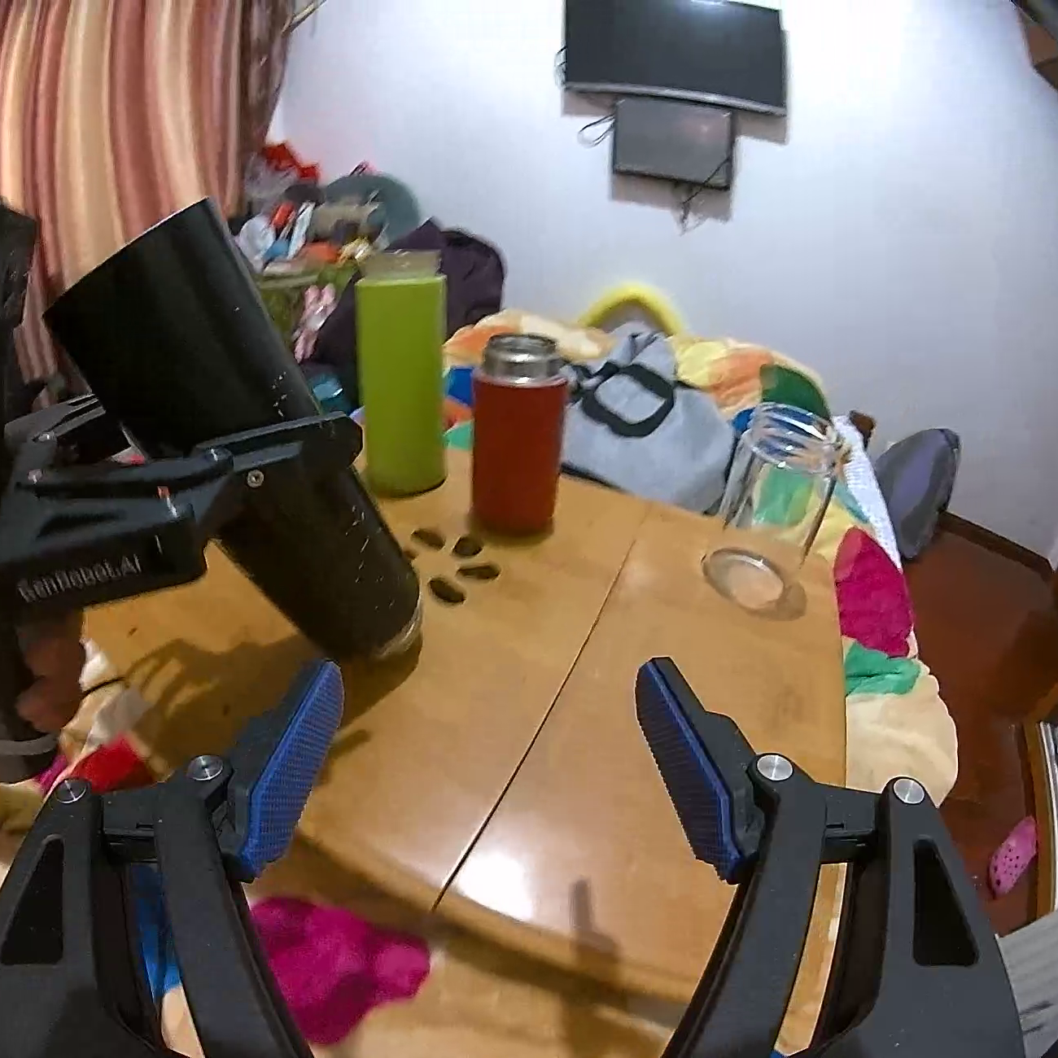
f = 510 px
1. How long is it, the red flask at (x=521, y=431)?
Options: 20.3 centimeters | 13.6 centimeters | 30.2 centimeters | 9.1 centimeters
13.6 centimeters
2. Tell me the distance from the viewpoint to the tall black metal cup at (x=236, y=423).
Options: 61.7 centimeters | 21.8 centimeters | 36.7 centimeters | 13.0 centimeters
13.0 centimeters
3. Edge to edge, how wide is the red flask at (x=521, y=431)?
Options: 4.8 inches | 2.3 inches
2.3 inches
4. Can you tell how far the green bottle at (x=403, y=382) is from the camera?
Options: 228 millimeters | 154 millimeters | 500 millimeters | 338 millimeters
338 millimeters
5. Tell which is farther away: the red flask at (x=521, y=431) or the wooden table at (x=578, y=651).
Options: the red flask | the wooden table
the red flask
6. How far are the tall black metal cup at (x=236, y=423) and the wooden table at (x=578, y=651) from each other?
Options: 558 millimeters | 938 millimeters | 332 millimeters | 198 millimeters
198 millimeters
